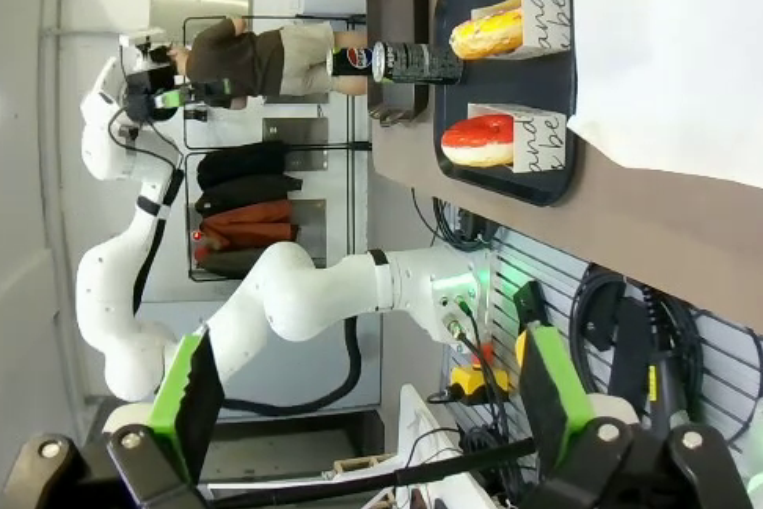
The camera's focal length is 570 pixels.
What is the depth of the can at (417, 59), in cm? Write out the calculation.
Real size ≈ 4.8 cm
Endpoints: (416, 81), (418, 44)
Size in pixels = √((418 - 416)² + (81 - 44)²) = 37 px
Depth = focal length × real size / size in pixels = 570 × 4.8 / 37 = 73.9 cm
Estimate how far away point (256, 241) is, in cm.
409.6
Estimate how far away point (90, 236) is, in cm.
392.9
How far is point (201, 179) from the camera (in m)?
4.03
